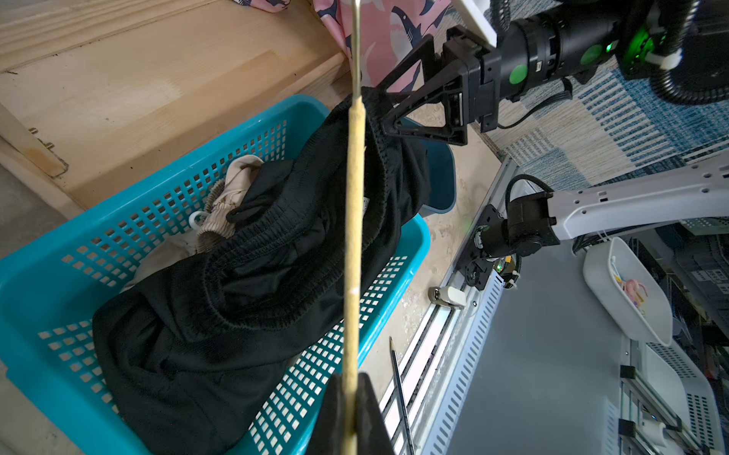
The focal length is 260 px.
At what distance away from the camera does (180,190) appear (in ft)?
0.78

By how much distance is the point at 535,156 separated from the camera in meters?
0.64

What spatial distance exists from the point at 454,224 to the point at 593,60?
12.47 inches

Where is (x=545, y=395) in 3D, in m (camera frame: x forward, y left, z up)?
(0.512, -0.342, -0.300)

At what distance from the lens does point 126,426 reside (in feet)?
0.63

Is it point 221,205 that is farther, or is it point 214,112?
point 214,112

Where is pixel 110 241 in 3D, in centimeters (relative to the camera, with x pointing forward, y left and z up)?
(20.6, 21.5, -1.1)

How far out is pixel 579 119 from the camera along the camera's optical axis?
0.56 m

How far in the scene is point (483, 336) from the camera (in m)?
0.48

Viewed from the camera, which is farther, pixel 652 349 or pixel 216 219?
pixel 652 349

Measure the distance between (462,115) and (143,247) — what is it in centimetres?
32.4

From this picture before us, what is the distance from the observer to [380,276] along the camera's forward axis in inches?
12.81

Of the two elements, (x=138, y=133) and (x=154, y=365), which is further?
(x=138, y=133)

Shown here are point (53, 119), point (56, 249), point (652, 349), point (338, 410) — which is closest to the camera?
point (338, 410)

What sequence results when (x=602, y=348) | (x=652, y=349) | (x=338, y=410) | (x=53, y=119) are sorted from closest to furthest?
(x=338, y=410) → (x=53, y=119) → (x=602, y=348) → (x=652, y=349)

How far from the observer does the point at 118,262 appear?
0.747ft

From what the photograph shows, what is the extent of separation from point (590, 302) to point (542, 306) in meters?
0.18

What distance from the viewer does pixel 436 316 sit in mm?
449

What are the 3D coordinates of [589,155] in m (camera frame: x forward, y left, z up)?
(0.593, -0.502, 0.151)

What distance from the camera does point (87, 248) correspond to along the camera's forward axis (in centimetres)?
19.1

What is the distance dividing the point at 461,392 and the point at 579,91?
0.58 m

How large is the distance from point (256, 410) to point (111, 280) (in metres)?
0.18

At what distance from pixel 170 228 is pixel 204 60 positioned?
0.25 meters
